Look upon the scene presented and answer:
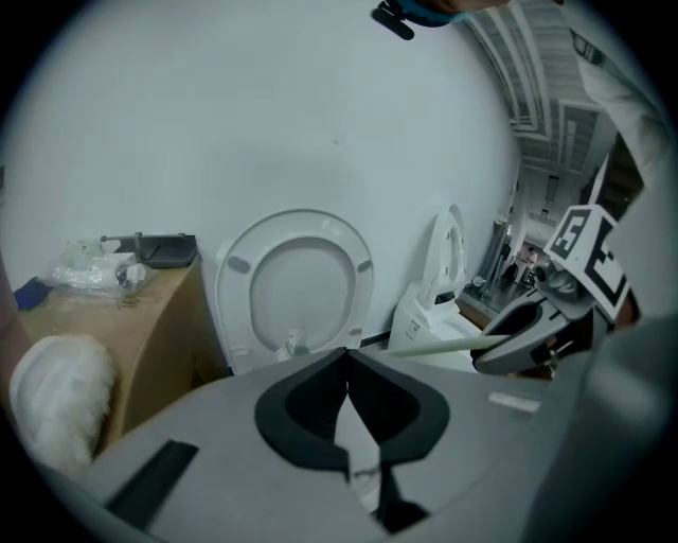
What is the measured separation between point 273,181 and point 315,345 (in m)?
0.50

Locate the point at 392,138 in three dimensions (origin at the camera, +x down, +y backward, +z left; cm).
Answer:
(-54.1, -52.8, -20.9)

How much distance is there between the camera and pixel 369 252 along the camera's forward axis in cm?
38.9

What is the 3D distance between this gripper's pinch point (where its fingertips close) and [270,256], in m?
0.24

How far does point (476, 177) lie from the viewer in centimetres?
90.2

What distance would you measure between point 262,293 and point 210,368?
0.37 metres

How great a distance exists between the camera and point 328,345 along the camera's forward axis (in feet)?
1.40

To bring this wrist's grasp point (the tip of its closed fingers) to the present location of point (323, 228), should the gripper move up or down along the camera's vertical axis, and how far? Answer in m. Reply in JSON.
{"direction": "up", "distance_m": 0.138}

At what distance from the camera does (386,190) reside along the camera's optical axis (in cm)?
61.9

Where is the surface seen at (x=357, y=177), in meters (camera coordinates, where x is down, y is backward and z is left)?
(-0.346, -0.544, -0.060)

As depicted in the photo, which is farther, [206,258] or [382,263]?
[382,263]

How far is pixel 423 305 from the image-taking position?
30.83 inches

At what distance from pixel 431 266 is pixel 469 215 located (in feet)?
2.55

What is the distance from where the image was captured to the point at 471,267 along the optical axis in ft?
4.92

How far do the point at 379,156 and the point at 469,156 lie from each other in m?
0.84

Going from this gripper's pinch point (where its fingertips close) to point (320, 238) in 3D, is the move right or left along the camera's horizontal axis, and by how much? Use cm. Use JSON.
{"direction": "left", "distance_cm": 5.0}

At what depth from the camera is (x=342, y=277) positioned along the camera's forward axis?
0.39m

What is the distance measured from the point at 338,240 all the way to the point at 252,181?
0.33 meters

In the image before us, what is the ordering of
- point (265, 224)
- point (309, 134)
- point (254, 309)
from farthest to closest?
point (309, 134), point (254, 309), point (265, 224)

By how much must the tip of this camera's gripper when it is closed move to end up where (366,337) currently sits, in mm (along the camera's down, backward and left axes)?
(399, -910, -158)

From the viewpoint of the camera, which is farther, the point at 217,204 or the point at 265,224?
the point at 217,204

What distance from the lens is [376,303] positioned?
0.91m

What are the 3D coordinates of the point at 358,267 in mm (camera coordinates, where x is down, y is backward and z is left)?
(-7, -382, -42)

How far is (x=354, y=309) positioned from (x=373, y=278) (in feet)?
0.32

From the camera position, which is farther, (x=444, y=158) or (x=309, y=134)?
(x=444, y=158)

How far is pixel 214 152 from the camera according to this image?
1.039ft

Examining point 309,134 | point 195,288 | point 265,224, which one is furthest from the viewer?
point 309,134
